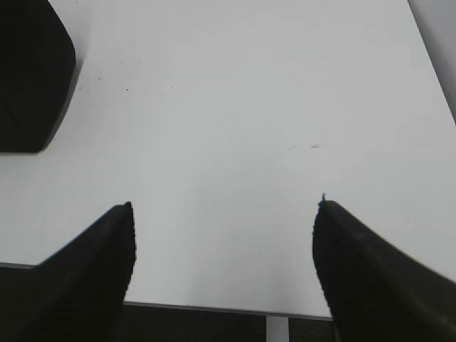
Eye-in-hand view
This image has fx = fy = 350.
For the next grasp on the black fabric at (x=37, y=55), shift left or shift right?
left
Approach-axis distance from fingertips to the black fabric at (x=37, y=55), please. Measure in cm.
26.4
